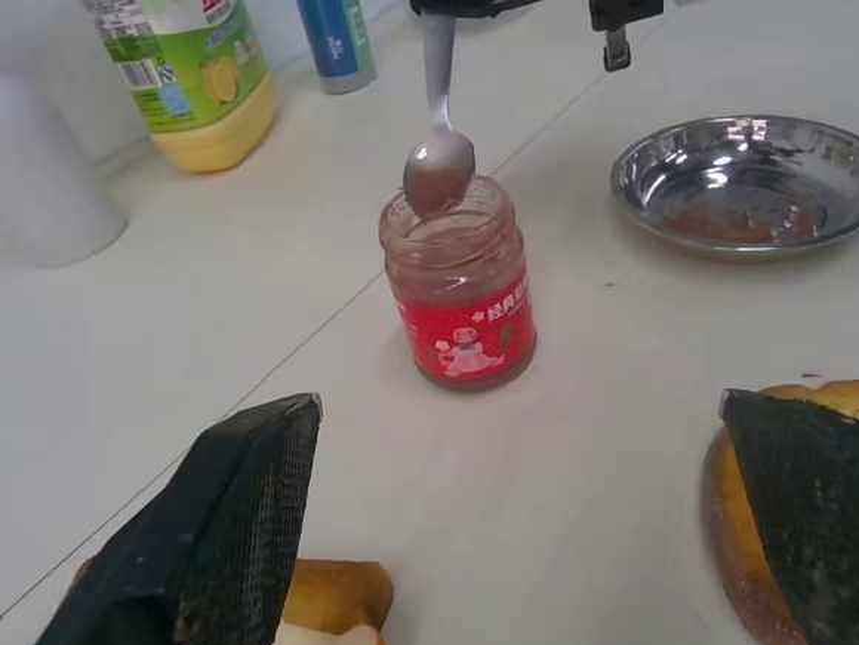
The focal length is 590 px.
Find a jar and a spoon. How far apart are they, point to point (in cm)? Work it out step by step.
Jar: pixel (455, 267), depth ≈ 22.2 cm
Spoon: pixel (439, 166), depth ≈ 22.2 cm
Gap in the image plane ≈ 3.9 cm
Depth gap = 22.2 - 22.2 = 0.0 cm
Total distance = √(gap in the image plane² + depth gap²) = √(3.9² + 0.0²) = 3.9 cm
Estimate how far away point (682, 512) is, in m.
0.210
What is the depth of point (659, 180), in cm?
35.2
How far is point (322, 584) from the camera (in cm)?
19.2
